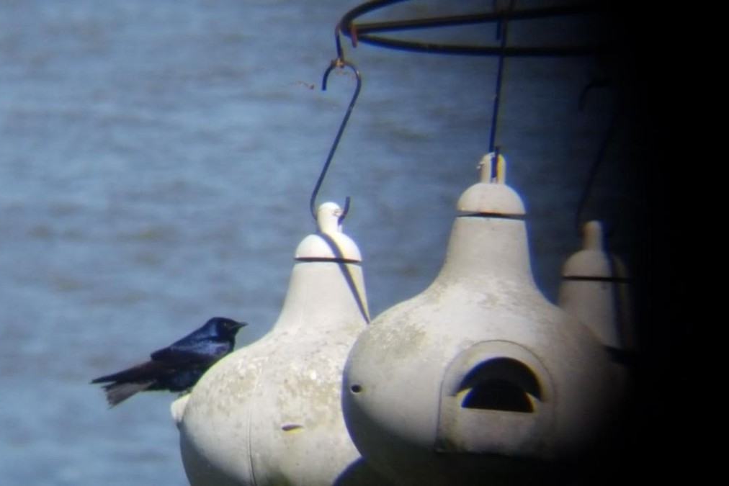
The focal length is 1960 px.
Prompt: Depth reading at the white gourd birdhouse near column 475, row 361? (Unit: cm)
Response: 182

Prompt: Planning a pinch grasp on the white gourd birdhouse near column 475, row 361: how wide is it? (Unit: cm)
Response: 24

